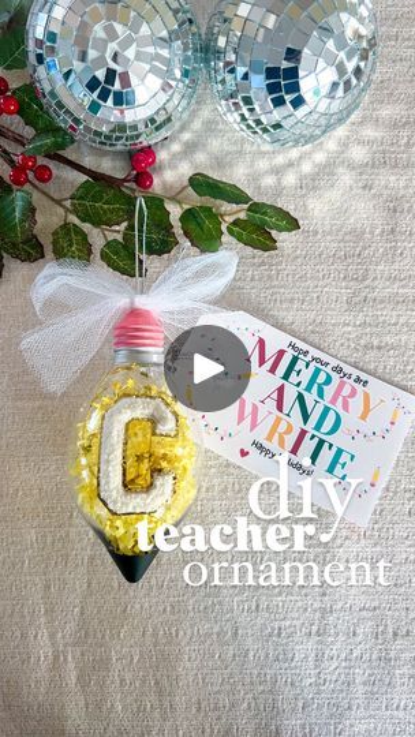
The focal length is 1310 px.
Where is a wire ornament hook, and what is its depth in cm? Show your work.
Location: (144, 246)
Opposite edges: (139, 294), (141, 197)
Apparent span = sqrt((141 - 139)^2 + (294 - 197)^2) = 97 px
Real span ≈ 5.0 cm
Distance = focal length * real span / apparent span = 1310 * 5.0 / 97 = 67.5 cm
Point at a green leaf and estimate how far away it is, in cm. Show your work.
Location: (217, 190)
Opposite edges: (189, 180), (251, 199)
Apparent span = sqrt((251 - 189)^2 + (199 - 180)^2) = 65 px
Real span ≈ 3.3 cm
Distance = focal length * real span / apparent span = 1310 * 3.3 / 65 = 66.5 cm
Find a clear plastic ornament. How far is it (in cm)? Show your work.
Location: (134, 448)
Opposite edges: (131, 582), (137, 309)
Apparent span = sqrt((137 - 131)^2 + (582 - 309)^2) = 273 px
Real span ≈ 12.9 cm
Distance = focal length * real span / apparent span = 1310 * 12.9 / 273 = 61.9 cm
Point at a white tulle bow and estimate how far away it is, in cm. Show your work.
Location: (103, 305)
Opposite edges: (21, 345), (236, 264)
Apparent span = sqrt((236 - 21)^2 + (345 - 264)^2) = 230 px
Real span ≈ 11.7 cm
Distance = focal length * real span / apparent span = 1310 * 11.7 / 230 = 66.6 cm
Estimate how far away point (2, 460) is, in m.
0.679
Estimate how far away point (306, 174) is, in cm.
68.1
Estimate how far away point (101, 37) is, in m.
0.612
